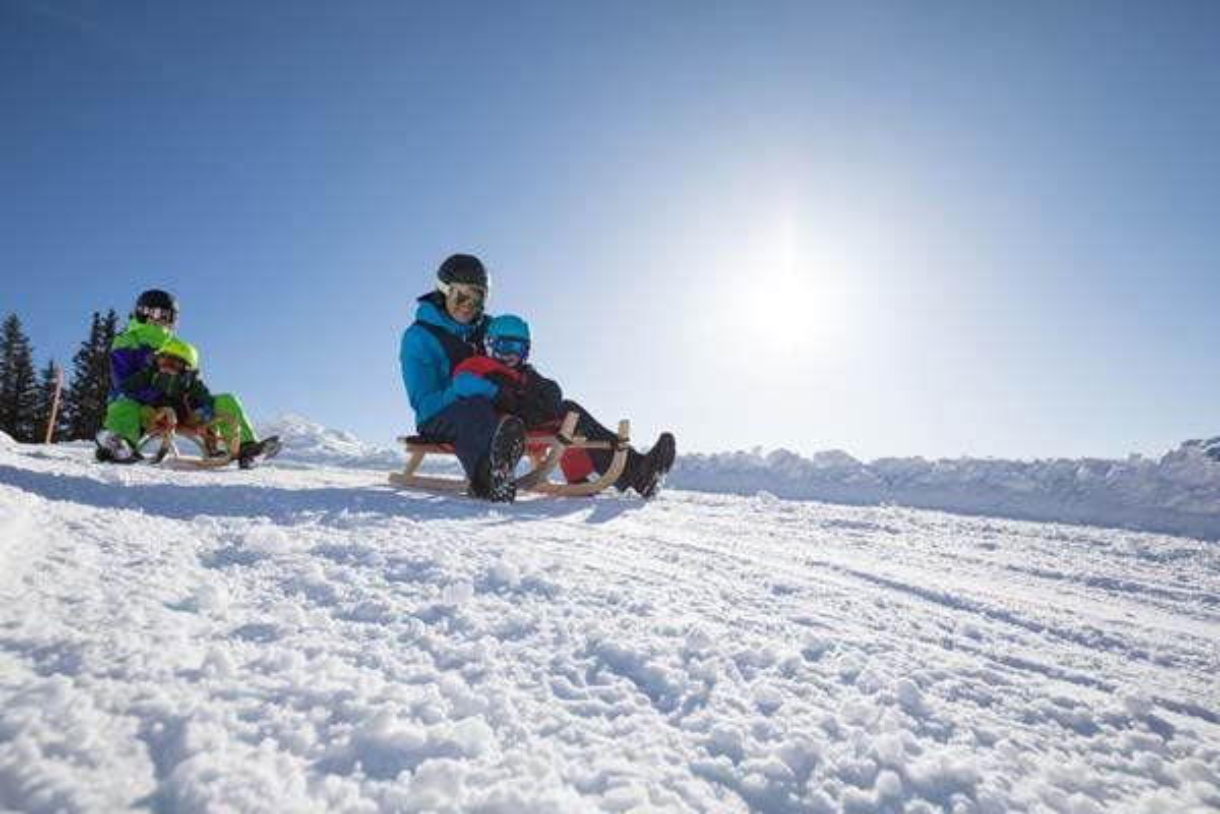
Input: For this image, determine the depth of the sled runner at pixel (533,450). Use meters.
Output: 3.48 metres
Input: Can you tell how far pixel (188,401) is from the camera (meters)?
Output: 4.46 metres
Input: pixel (149,369) further from lens than the black snow boot at pixel (505,458)
Output: yep
Input: how far away is pixel (159,363) from the camera in this shot
Use meters.
Output: 4.40 metres
